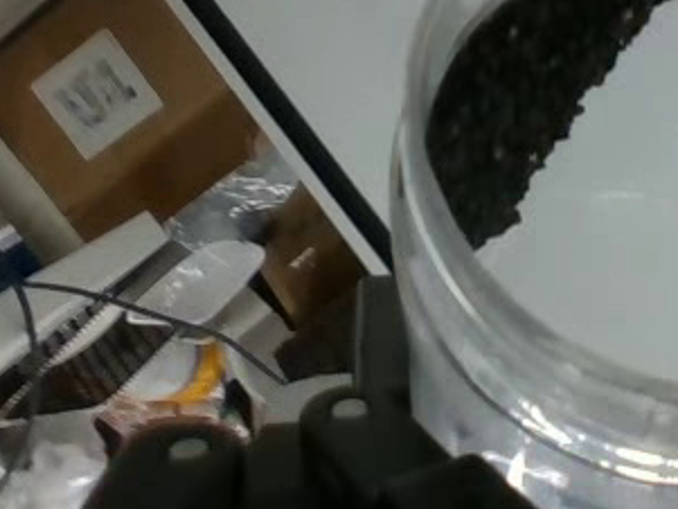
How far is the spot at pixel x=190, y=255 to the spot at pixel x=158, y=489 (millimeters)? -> Around 1452 millimeters, point to point.
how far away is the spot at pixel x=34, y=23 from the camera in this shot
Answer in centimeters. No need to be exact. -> I'd estimate 138 centimeters.
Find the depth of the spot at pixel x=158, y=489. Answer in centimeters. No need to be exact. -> I'd estimate 13 centimeters.
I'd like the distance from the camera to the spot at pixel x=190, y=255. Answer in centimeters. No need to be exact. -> Its depth is about 158 centimeters.
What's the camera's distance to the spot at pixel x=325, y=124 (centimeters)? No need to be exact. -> 115 centimeters or so.
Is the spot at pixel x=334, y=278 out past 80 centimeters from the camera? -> Yes.
